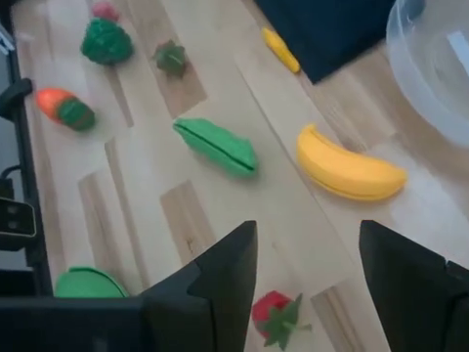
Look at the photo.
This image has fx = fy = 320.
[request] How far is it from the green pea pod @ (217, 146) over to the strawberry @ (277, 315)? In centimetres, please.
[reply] 15cm
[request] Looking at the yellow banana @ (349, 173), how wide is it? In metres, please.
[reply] 0.04m
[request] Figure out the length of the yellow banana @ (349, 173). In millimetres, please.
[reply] 86mm
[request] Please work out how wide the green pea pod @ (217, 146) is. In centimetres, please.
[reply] 3cm
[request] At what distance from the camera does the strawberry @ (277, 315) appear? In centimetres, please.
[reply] 23cm
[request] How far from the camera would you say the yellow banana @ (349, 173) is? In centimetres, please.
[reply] 24cm
